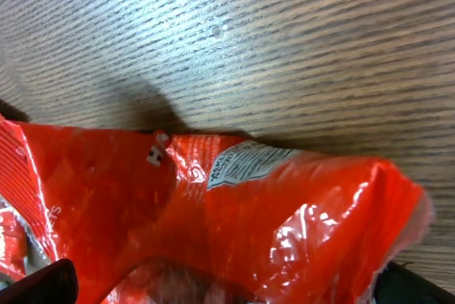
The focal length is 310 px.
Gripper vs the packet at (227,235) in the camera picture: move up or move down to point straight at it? up
